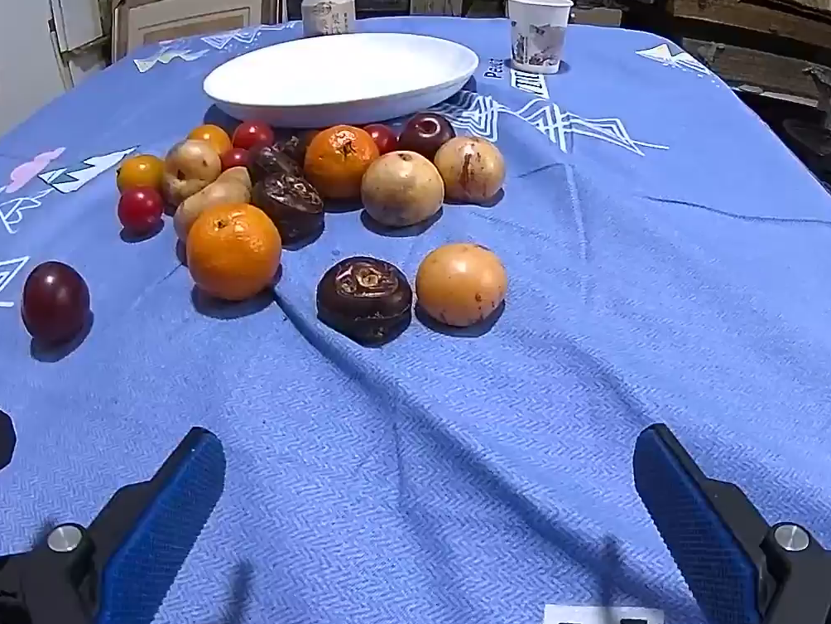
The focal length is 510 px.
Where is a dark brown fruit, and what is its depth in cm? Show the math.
Location: (366, 295)
Opposite edges: (323, 274), (409, 322)
Span in the image = √((409 − 323)² + (322 − 274)²) = 98 px
Real span ≈ 4.2 cm
Depth = focal length × real span / span in the image = 510 × 4.2 / 98 = 21.9 cm
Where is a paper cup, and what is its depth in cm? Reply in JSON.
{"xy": [540, 18], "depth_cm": 47.6}
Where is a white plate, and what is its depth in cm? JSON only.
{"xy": [352, 79], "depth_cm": 48.1}
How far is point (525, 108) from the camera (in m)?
0.422
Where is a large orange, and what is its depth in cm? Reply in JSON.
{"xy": [232, 247], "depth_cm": 21.6}
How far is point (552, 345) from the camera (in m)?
0.211
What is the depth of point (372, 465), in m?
0.169
